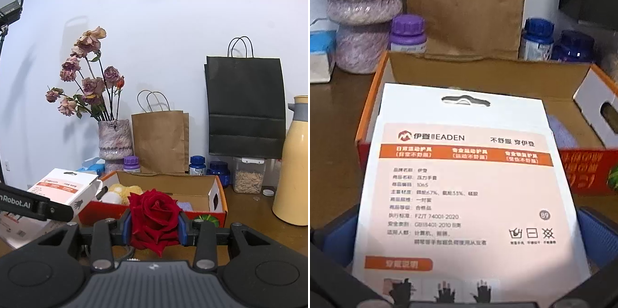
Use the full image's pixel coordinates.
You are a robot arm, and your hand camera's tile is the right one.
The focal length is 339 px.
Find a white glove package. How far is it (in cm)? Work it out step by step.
Position in the image: (467, 185)
Endpoints: (362, 186), (576, 211)
Size in pixels = sqrt((576 - 362)**2 + (211 - 186)**2) = 215 px
Real size ~ 9.2 cm
Distance = focal length * real size / size in pixels = 339 * 9.2 / 215 = 14.5 cm
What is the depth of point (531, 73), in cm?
52.6
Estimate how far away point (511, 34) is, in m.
0.585
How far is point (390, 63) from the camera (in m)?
0.490
